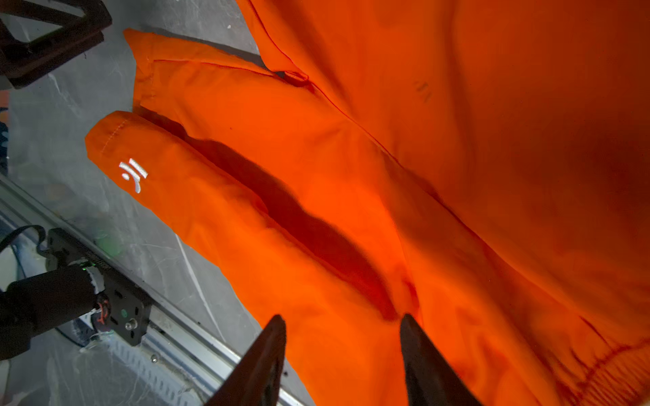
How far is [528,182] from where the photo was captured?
0.460ft

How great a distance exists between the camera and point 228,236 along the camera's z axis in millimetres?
195

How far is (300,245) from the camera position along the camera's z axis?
18.0 cm

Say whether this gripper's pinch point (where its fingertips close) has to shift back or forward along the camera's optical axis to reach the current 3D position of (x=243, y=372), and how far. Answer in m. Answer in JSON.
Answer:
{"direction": "back", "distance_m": 0.031}

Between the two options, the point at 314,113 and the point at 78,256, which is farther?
the point at 78,256

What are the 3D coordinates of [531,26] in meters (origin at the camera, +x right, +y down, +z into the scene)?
(0.111, -0.093, 0.132)

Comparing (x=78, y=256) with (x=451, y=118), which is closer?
(x=451, y=118)

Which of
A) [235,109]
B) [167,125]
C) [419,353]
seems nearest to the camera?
[419,353]

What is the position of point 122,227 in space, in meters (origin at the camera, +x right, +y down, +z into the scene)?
(-0.279, 0.038, 0.290)

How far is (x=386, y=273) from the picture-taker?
180 millimetres

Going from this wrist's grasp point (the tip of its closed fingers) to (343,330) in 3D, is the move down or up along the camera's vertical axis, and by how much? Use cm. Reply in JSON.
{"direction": "down", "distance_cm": 4.4}

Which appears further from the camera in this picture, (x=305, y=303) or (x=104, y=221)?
(x=104, y=221)

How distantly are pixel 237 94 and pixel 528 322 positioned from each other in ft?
0.886

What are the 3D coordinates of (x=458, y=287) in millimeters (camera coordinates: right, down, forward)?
(74, 53, 142)

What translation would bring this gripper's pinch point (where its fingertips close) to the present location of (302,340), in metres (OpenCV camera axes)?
(-0.029, 0.059, 0.089)

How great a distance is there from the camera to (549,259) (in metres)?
0.142

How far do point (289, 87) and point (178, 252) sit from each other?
22.3 centimetres

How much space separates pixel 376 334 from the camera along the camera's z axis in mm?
165

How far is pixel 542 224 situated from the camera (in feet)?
0.463

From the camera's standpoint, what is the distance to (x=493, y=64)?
5.42 inches

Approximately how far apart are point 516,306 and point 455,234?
5.8 centimetres

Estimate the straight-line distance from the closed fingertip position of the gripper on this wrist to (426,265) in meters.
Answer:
0.079

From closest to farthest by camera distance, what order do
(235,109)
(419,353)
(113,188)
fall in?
(419,353) → (235,109) → (113,188)

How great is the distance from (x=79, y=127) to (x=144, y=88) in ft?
0.455

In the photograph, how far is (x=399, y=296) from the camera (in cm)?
17.8

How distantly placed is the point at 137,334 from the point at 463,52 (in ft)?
1.448

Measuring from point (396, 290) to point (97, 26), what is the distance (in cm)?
30.1
